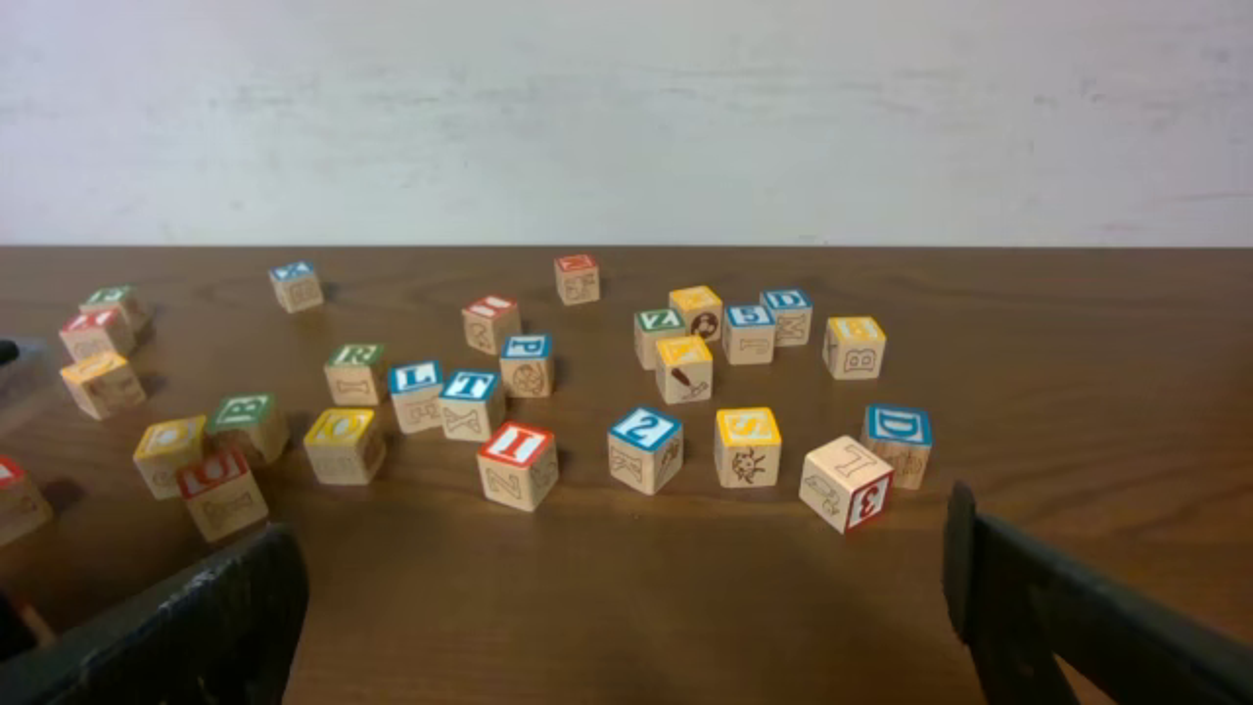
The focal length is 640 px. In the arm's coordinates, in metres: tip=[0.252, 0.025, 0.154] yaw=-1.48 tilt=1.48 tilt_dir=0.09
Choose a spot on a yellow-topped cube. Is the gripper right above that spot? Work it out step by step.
Yellow-topped cube: at (746, 437)
Where the gripper would land: below the picture
Gap right in the picture: about 0.056 m
Gap up in the picture: about 0.192 m
Picture right, in the arm's axes = (cos(yaw), sin(yaw)) = (cos(-1.48), sin(-1.48)) = (0.091, -0.996)
Picture up, in the arm's axes = (-sin(yaw), cos(yaw)) = (0.996, 0.091)
Move = gap right * picture right + gap up * picture up = 0.056 * (0.091, -0.996) + 0.192 * (0.996, 0.091) = (0.196, -0.038) m
Target = tip + move = (0.252, 0.025) + (0.196, -0.038) = (0.448, -0.013) m
Length of the move = sqrt(0.196^2 + (-0.038)^2) = 0.200 m
Lined up (within 0.02 m)? 0.200 >= 0.02, so no
